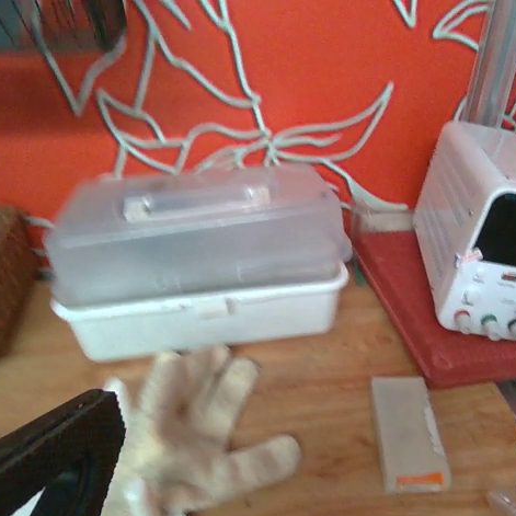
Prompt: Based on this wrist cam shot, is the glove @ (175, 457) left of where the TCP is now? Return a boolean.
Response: true

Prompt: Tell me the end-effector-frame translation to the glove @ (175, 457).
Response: left by 10.0 cm; down by 17.8 cm; forward by 12.5 cm

